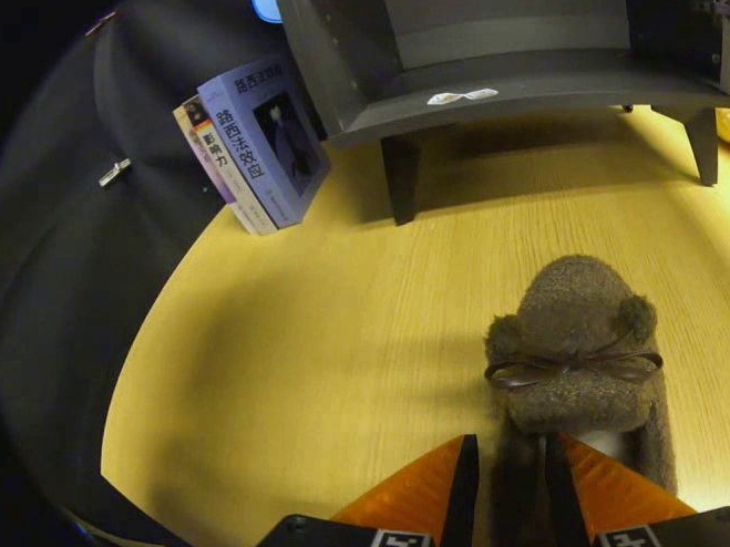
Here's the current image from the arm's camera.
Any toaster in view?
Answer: no
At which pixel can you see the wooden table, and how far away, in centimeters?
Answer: (289, 370), 29.8 centimeters
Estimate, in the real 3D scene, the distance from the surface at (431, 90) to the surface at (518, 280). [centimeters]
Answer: 23.8 centimeters
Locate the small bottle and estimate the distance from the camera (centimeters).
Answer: no small bottle in this image
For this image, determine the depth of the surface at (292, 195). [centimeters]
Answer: 48.2 centimeters
